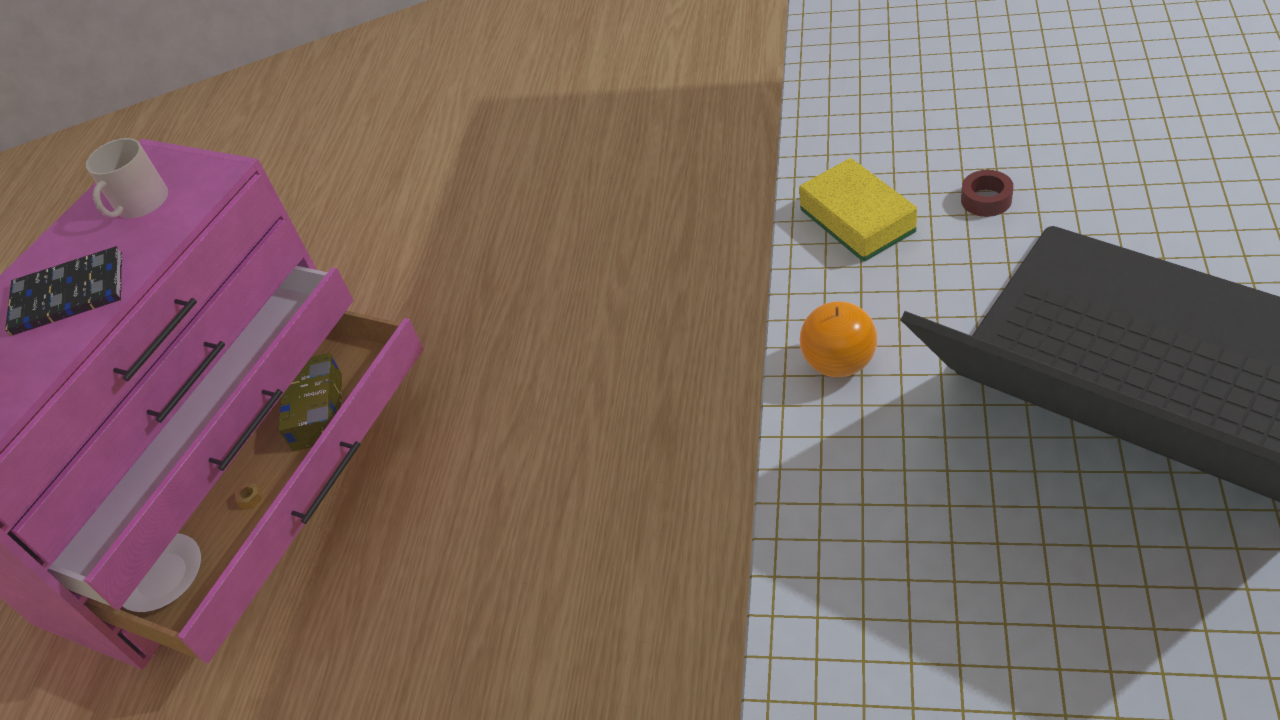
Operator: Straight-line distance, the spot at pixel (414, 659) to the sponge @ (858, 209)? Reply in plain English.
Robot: It's about 112.6cm.
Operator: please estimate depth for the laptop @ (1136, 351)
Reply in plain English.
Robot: Depth: 96.8cm.
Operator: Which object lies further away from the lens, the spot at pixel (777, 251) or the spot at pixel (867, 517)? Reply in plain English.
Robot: I'd go with the spot at pixel (777, 251).
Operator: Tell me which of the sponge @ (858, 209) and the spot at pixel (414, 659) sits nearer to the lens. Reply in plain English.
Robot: The sponge @ (858, 209) is closest.
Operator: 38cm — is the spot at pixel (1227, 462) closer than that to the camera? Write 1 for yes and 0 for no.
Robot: 0
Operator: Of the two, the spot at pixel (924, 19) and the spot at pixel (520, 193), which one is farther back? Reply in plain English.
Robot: The spot at pixel (520, 193) lies farther out.
